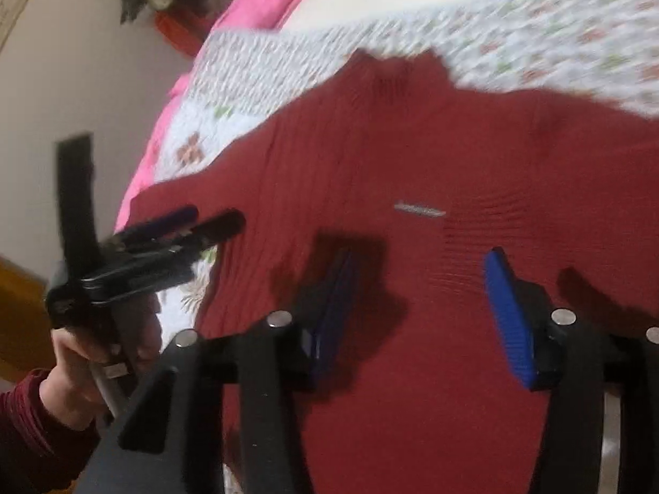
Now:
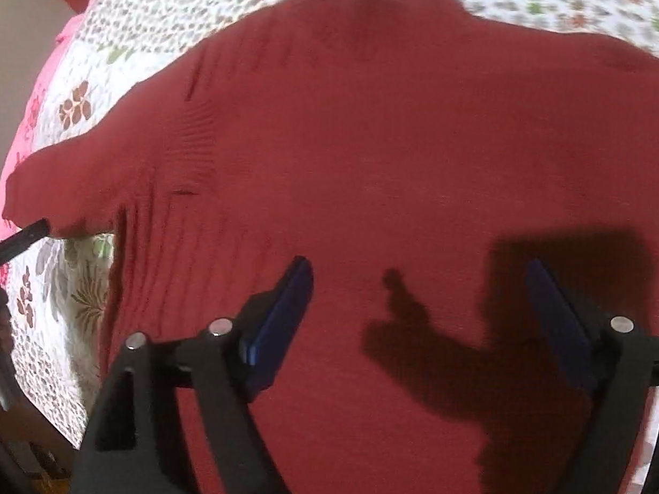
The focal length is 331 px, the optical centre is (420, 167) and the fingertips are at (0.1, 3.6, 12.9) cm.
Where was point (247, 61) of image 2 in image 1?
[307, 128]
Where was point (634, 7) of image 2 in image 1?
[588, 47]
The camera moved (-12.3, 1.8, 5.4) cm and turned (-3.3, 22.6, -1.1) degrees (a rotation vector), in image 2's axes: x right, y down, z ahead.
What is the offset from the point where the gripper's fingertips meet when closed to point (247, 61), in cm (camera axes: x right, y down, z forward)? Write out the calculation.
In image 1: (307, 128)
Lens distortion: too large to triangulate
Depth by eye ≈ 23.6 cm
Right of the camera ≈ -14.3 cm
Down from the camera ≈ -8.8 cm
From the fingertips = (right, down, depth) − fingertips = (-14.3, -8.8, 23.6) − (0.1, 3.6, 12.9) = (-14.4, -12.4, 10.7) cm
Between the fingers? no
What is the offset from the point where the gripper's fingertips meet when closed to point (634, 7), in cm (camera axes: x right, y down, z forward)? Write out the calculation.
In image 1: (588, 47)
Lens distortion: too large to triangulate
Depth by eye ≈ 18.9 cm
Right of the camera ≈ 16.2 cm
Down from the camera ≈ -12.1 cm
From the fingertips = (right, down, depth) − fingertips = (16.2, -12.1, 18.9) − (0.1, 3.6, 12.9) = (16.1, -15.7, 6.0) cm
Between the fingers? no
